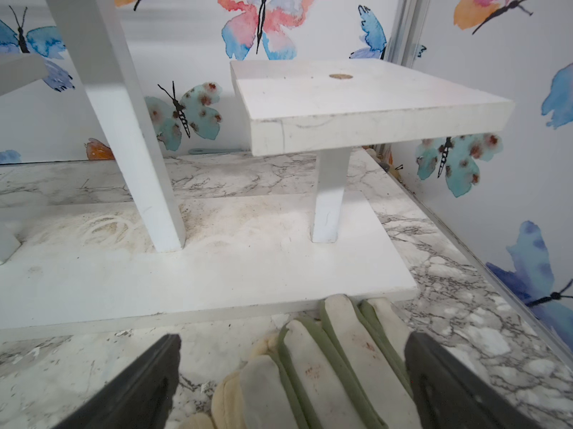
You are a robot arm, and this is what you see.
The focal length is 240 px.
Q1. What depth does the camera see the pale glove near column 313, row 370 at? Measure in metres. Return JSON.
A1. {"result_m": 0.16}

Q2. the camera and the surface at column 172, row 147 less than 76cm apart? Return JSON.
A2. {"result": true}

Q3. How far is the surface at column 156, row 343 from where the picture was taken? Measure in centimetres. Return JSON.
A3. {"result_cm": 9}

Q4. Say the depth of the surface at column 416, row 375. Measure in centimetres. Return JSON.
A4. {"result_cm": 8}

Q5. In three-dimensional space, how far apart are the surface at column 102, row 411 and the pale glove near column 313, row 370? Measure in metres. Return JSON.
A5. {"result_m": 0.13}

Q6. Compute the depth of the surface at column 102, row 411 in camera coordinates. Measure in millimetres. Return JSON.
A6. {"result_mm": 64}

